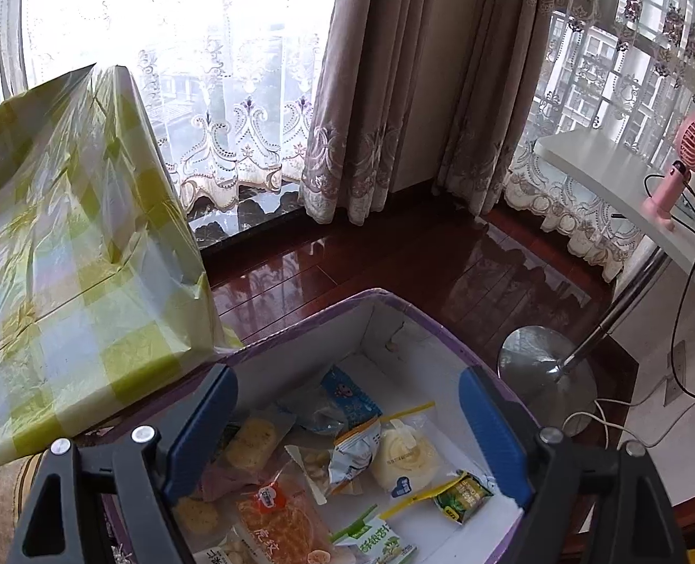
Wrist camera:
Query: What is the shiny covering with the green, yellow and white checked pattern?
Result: A plastic sheet
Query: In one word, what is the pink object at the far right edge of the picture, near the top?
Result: Fan
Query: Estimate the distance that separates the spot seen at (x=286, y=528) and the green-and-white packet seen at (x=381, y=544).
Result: ~8.4 cm
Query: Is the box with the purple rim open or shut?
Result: It is open at the top.
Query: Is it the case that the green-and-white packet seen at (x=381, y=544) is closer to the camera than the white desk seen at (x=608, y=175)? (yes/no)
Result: Yes
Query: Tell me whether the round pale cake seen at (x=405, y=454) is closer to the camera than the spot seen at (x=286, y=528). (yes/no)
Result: No
